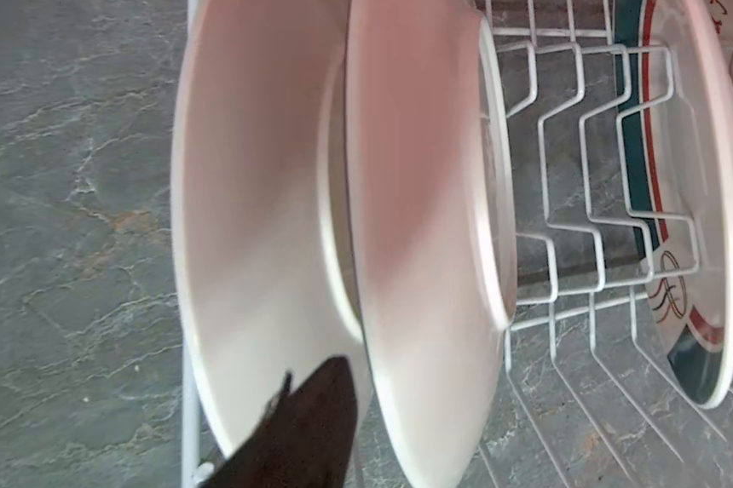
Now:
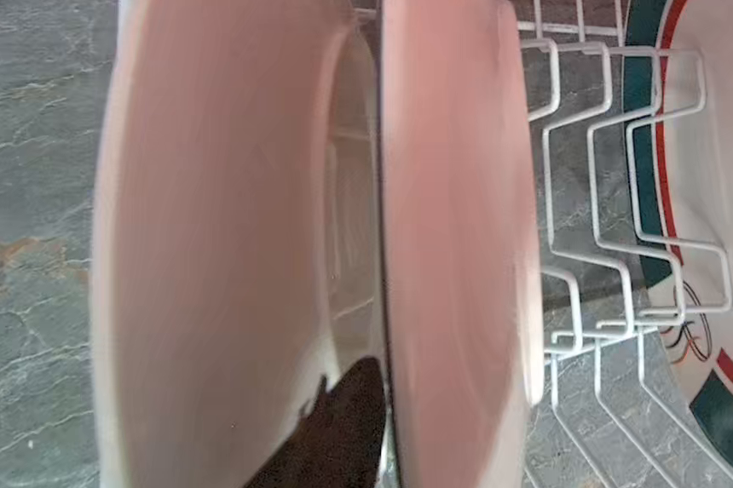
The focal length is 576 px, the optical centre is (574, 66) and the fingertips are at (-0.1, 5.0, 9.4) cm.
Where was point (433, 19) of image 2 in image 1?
[394, 41]
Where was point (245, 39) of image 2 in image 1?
[267, 52]
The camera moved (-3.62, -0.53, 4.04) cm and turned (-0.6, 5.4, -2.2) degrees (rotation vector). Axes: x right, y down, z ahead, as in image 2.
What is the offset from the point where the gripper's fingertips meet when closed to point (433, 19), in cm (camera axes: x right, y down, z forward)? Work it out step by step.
In image 1: (394, 41)
Lens distortion: small
Without the rotation = (394, 41) rotated by (0.6, -5.4, 2.2) degrees = (334, 26)
Shift in x = 334 - 433 = -99 px
Pixels from centre = 334 - 574 = -240 px
Depth = (focal length * move right - pixels from centre * move ahead) / shift = (576 * (-3.62) - (-240) * 4.04) / (-99) = (-2085.12 - (-969.6)) / (-99) = -1115.52 / (-99) = 11.3 cm
Right of the camera = (x - centre x) * depth / focal length = (433 - 574) * 11.3 / 576 = -2.8 cm
Down from the camera = (y - centre y) * depth / focal length = (19 - 66) * 11.3 / 576 = -0.9 cm
From the fingertips = (right, down, depth) - fingertips = (-2.8, -0.9, 11.3) - (-0.1, 5.0, 9.4) = (-2.7, -5.9, 1.9) cm
If I closed now, would that point be between the fingertips? no
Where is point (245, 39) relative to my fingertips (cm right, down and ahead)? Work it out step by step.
In image 1: (267, 52)
Lens distortion: small
Without the rotation = (267, 52) rotated by (0.6, -5.4, 2.2) degrees = (194, 31)
Shift in x = 194 - 245 = -51 px
Pixels from centre = 194 - 574 = -380 px
Depth = (focal length * move right - pixels from centre * move ahead) / shift = (576 * (-3.62) - (-380) * 4.04) / (-51) = (-2085.12 - (-1535.2)) / (-51) = -549.92 / (-51) = 10.8 cm
Right of the camera = (x - centre x) * depth / focal length = (245 - 574) * 10.8 / 576 = -6.2 cm
Down from the camera = (y - centre y) * depth / focal length = (39 - 66) * 10.8 / 576 = -0.5 cm
From the fingertips = (right, down, depth) - fingertips = (-6.2, -0.5, 10.8) - (-0.1, 5.0, 9.4) = (-6.1, -5.5, 1.4) cm
If I closed now, would that point be between the fingertips? no
